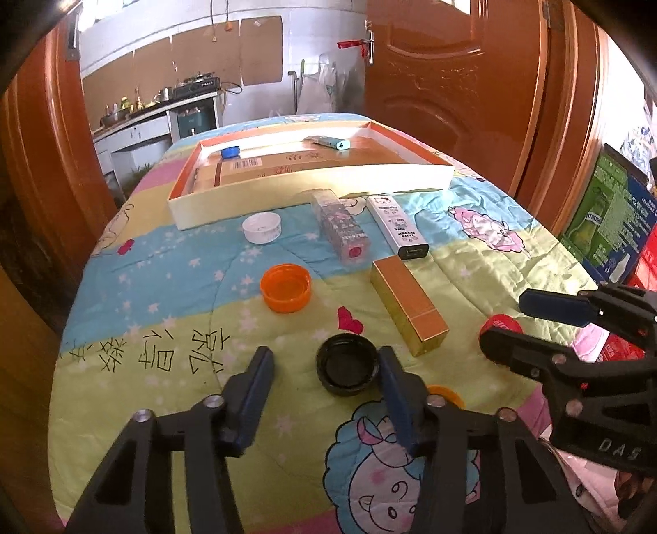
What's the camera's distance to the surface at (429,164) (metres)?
0.278 meters.
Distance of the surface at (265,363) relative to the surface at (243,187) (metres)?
0.155 meters.
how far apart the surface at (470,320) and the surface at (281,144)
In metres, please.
0.377 meters.
